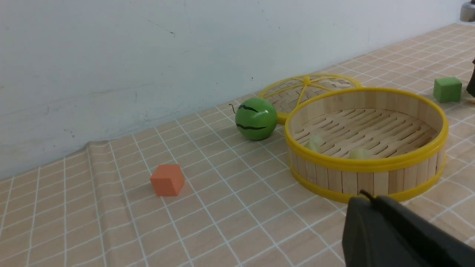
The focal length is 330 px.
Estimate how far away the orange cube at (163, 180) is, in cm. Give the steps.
True size ≈ 5.2 cm
Edges: (150, 180), (184, 180)
Apparent size = 184 − 150 = 34 px
Depth = focal length × true size / apparent size = 330 × 5.2 / 34 = 50.5 cm
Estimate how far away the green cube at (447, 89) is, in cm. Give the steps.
True size ≈ 4.3 cm
Edges: (447, 77), (447, 101)
Apparent size = 101 − 77 = 24 px
Depth = focal length × true size / apparent size = 330 × 4.3 / 24 = 59.1 cm
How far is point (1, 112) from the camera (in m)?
0.620
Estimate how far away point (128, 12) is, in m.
0.636
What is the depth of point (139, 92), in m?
0.708
